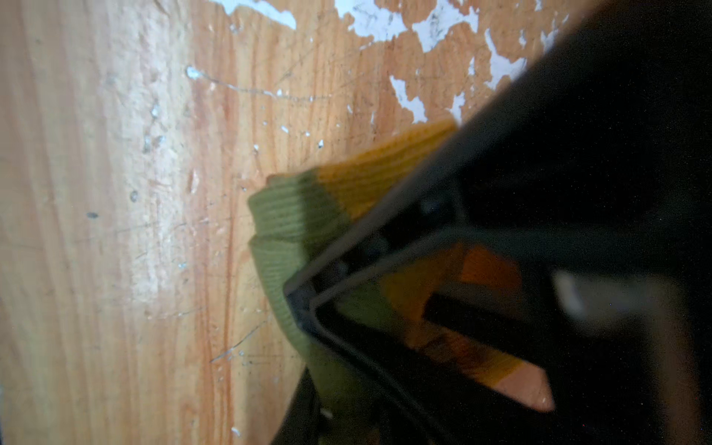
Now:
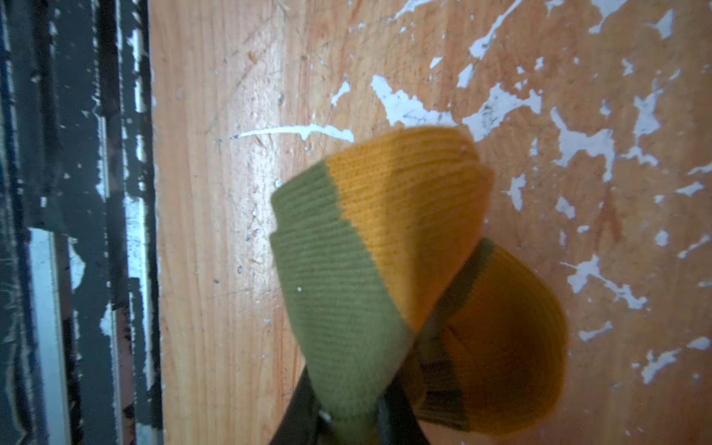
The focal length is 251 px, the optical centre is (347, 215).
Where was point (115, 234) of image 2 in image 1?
out of view
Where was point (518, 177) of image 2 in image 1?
[458, 95]
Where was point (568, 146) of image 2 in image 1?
[496, 70]
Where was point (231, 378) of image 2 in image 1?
[129, 354]
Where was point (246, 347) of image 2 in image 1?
[151, 306]
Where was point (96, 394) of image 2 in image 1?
out of view
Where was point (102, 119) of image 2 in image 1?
out of view
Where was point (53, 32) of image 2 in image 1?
out of view
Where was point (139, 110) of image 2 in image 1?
out of view
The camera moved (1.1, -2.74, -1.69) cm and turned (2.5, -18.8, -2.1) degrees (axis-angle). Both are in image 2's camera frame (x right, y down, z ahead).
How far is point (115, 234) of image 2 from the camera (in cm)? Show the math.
Match in image 1: out of view, so can't triangulate
Depth ≈ 12.0 cm
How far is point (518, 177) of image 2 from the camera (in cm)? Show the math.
Match in image 1: (458, 95)
Lens distortion: small, but non-square pixels can throw off triangulation
Depth ≈ 10.8 cm
